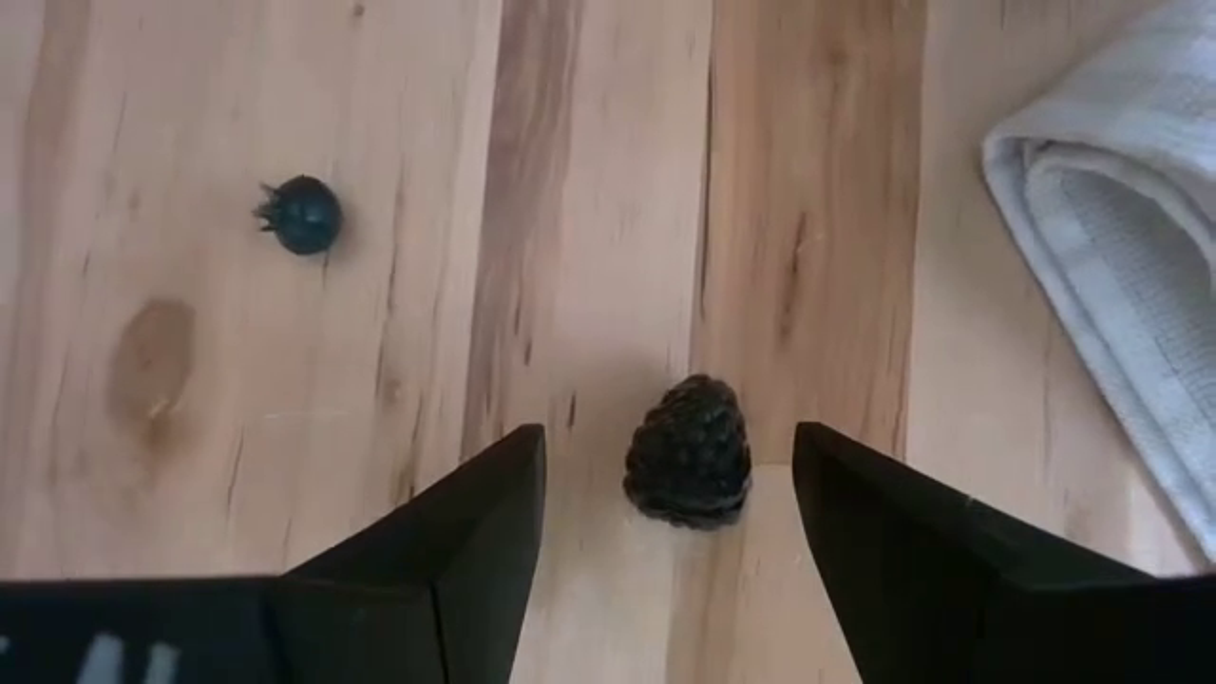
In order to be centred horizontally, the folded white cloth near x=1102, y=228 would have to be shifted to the left.
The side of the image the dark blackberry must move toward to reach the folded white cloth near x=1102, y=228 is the right.
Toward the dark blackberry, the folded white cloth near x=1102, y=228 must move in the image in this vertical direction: down.
